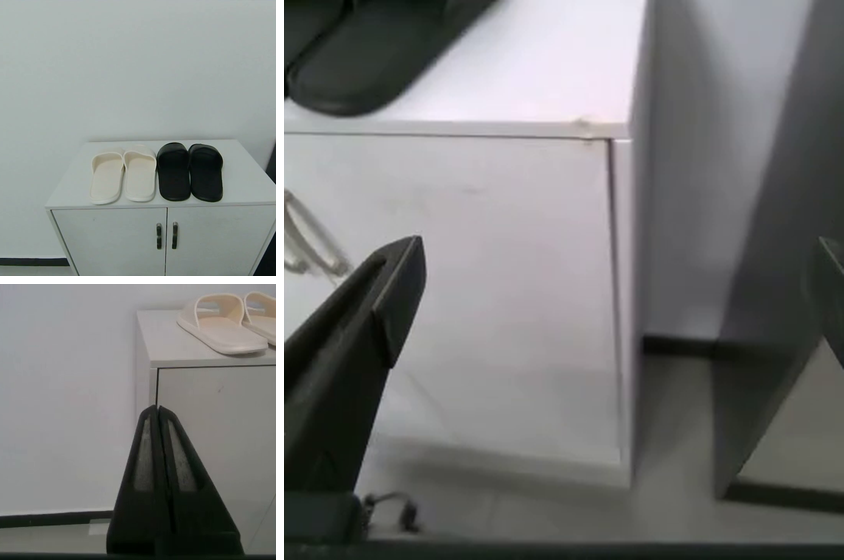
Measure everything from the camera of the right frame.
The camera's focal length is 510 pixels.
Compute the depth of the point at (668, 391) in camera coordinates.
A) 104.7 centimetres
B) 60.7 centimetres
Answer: A) 104.7 centimetres
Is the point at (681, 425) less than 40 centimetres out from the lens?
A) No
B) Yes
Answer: A) No
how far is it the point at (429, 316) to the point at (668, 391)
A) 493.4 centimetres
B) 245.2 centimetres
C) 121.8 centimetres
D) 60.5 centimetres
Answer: D) 60.5 centimetres
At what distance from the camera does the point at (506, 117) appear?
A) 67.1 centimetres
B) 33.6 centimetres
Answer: B) 33.6 centimetres
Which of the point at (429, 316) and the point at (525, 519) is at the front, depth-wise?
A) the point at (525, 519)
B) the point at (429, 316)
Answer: B) the point at (429, 316)
